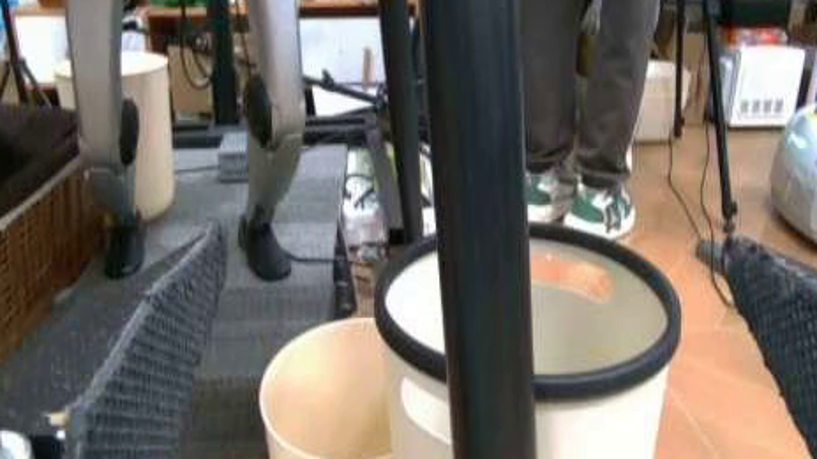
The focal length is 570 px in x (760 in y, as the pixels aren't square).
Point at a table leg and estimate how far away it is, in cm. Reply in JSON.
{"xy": [472, 216], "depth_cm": 27.3}
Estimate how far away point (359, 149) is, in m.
1.957
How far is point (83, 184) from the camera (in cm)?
114.7
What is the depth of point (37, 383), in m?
0.075
